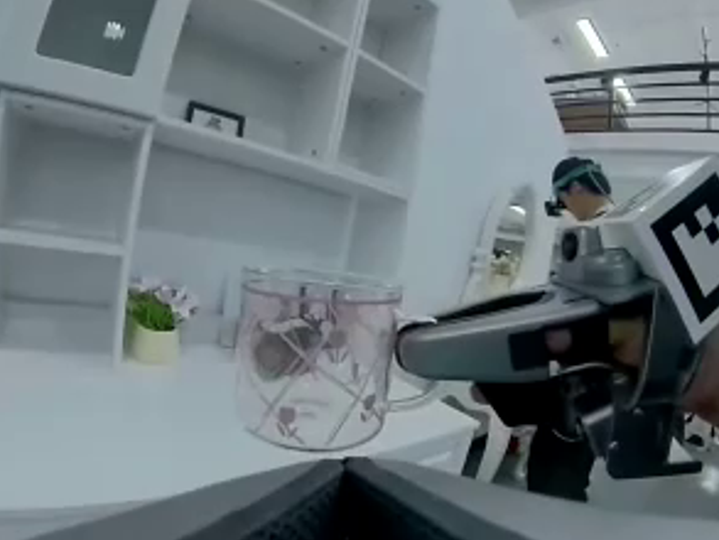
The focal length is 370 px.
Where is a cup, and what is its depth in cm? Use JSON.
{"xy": [315, 357], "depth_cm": 16.5}
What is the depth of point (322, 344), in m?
0.17
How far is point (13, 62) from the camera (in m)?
0.46
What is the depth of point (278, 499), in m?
0.08
